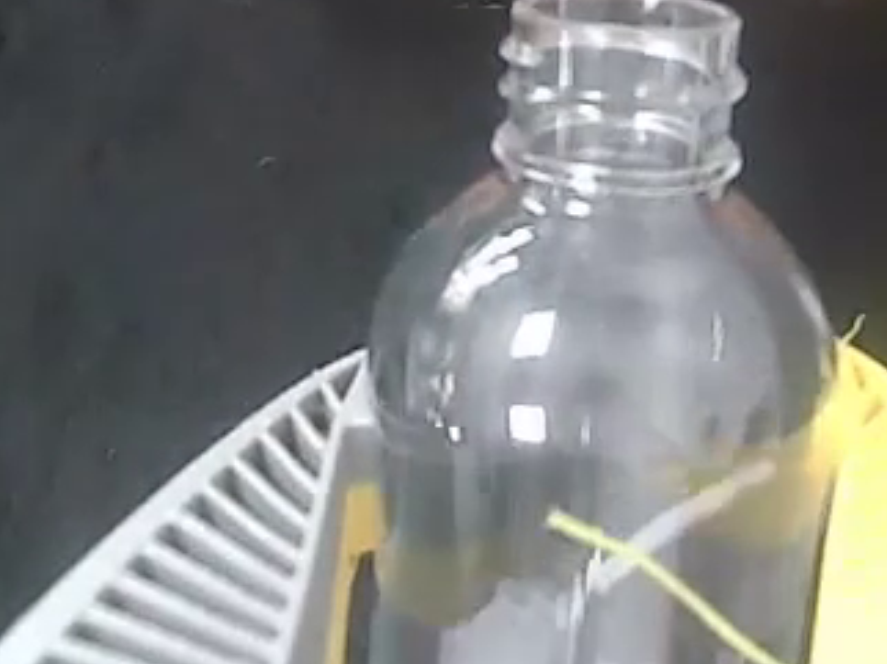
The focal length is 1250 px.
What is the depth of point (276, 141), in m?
0.21
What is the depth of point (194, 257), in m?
0.21
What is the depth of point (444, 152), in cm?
20.7
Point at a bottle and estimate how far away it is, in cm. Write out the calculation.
Location: (604, 345)
Opposite edges: (380, 437), (818, 443)
Size in pixels = √((818 − 380)² + (443 − 437)²) = 438 px
Real size ≈ 3.8 cm
Distance from the camera = focal length × real size / size in pixels = 1250 × 3.8 / 438 = 10.8 cm
